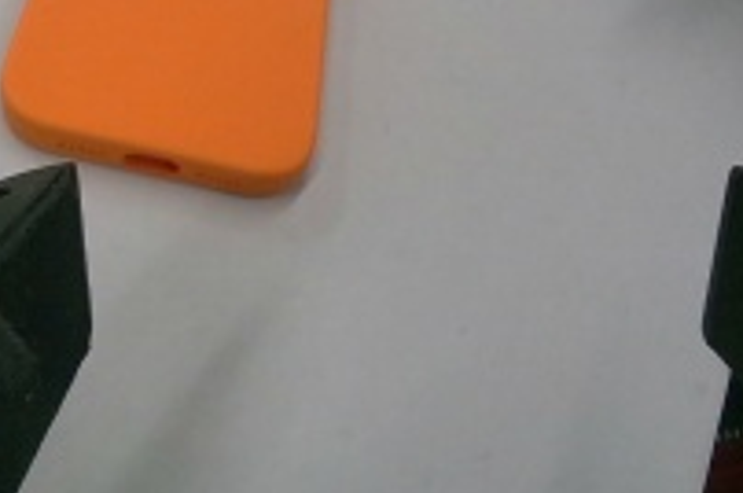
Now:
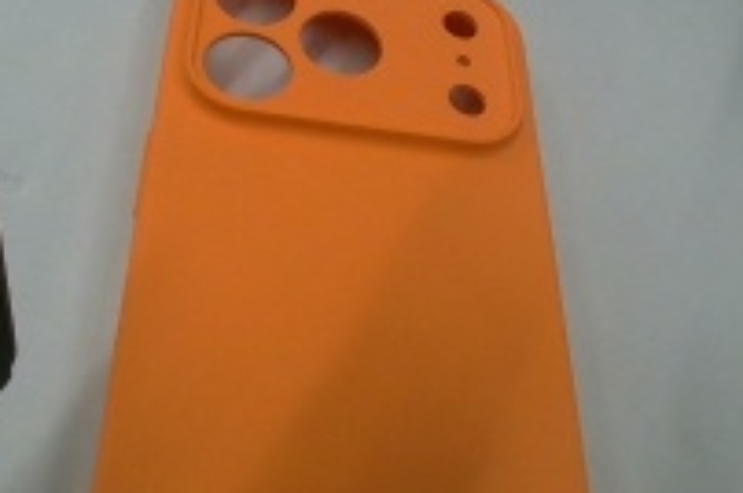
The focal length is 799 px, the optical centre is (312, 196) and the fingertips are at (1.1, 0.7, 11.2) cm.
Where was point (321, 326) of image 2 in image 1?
out of view
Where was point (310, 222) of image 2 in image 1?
out of view
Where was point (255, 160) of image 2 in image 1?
out of view
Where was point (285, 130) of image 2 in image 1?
out of view
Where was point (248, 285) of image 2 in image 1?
out of view
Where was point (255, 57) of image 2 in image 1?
out of view
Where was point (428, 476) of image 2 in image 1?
[231, 16]
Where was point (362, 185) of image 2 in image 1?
out of view
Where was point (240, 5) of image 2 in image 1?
out of view
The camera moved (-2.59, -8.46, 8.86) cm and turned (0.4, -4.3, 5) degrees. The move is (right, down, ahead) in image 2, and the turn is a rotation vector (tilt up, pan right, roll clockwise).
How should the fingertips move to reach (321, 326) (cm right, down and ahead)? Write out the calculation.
Same point in image 1: out of view, so can't triangulate
Estimated depth ≈ 12.6 cm
Right of the camera = (x - centre x) × depth / focal length = (321 - 312) × 12.6 / 799 = 0.1 cm
Down from the camera = (y - centre y) × depth / focal length = (326 - 196) × 12.6 / 799 = 2.1 cm
From the fingertips = (right, down, depth) - fingertips = (0.1, 2.1, 12.6) - (1.1, 0.7, 11.2) = (-1.0, 1.4, 1.4) cm
Would the fingertips close on that exact spot? maybe
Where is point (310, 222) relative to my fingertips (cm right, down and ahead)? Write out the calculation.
Same point in image 1: out of view, so can't triangulate
Estimated depth ≈ 13.5 cm
Right of the camera = (x - centre x) × depth / focal length = (310 - 312) × 13.5 / 799 = 0.0 cm
Down from the camera = (y - centre y) × depth / focal length = (222 - 196) × 13.5 / 799 = 0.4 cm
From the fingertips = (right, down, depth) - fingertips = (0.0, 0.4, 13.5) - (1.1, 0.7, 11.2) = (-1.1, -0.3, 2.3) cm
Would the fingertips close on that exact spot? no
